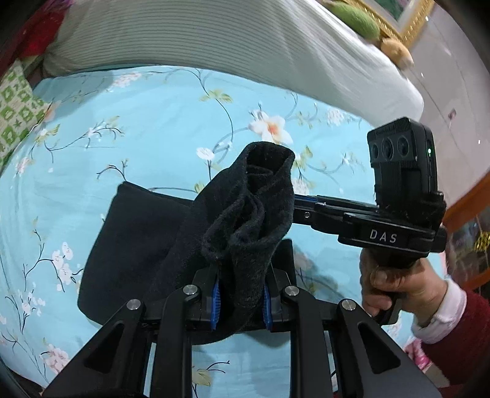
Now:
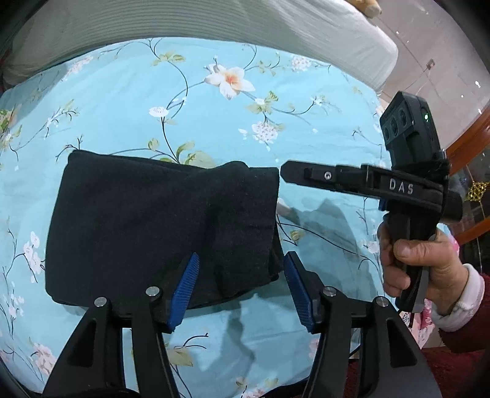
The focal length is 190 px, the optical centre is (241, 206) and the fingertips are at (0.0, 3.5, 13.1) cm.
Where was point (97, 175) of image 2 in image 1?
[146, 213]
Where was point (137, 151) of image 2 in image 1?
[184, 192]
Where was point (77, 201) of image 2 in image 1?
[122, 234]
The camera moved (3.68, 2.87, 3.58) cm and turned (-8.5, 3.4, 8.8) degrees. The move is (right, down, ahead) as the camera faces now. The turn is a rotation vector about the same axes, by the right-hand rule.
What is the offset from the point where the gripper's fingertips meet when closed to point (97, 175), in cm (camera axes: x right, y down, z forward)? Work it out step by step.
In image 1: (146, 213)
Lens distortion: too large to triangulate
Depth ≈ 14.9 cm
Right of the camera ≈ -14.5 cm
Down from the camera ≈ -3.1 cm
Offset = (right, down, depth) - fingertips = (-14.5, -3.1, 14.9) - (0.0, 3.5, 13.1) = (-14.5, -6.6, 1.8) cm
Between the fingers? no
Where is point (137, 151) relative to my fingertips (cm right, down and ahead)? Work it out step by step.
In image 1: (184, 192)
Lens distortion: too large to triangulate
Depth ≈ 22.5 cm
Right of the camera ≈ -14.2 cm
Down from the camera ≈ -7.5 cm
Offset = (right, down, depth) - fingertips = (-14.2, -7.5, 22.5) - (0.0, 3.5, 13.1) = (-14.2, -11.0, 9.4) cm
Between the fingers? no
